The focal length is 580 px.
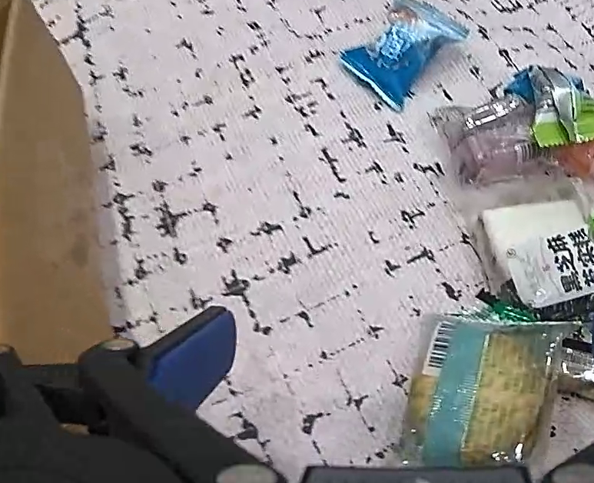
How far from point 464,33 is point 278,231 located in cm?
14.7

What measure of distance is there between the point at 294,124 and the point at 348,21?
0.290 feet

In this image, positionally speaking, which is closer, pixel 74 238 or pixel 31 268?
pixel 31 268

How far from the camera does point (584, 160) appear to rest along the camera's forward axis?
249 mm

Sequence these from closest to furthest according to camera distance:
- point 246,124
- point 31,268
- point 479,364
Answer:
1. point 31,268
2. point 479,364
3. point 246,124

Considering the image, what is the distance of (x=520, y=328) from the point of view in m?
0.20

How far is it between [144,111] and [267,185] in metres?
0.09

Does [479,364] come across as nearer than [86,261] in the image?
Yes

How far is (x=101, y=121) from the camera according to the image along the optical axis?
0.984 feet

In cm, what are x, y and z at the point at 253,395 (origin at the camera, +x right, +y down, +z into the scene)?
(-1.9, 6.2, 22.5)

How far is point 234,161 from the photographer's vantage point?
283 mm

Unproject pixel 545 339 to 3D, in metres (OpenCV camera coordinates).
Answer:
(0.090, 0.038, 0.195)

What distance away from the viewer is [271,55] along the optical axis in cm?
31.3

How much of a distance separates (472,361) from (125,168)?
0.626 feet

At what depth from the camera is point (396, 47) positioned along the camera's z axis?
0.28 m

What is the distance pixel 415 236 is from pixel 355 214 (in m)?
0.03

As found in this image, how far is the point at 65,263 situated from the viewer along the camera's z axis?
0.638 ft

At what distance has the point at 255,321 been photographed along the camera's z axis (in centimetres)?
24.2

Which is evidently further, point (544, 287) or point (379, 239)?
point (379, 239)

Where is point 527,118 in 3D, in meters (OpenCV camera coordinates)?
(0.109, -0.058, 0.252)

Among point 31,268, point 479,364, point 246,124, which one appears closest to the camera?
point 31,268

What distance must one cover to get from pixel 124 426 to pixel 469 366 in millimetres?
142

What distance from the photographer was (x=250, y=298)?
0.810 feet
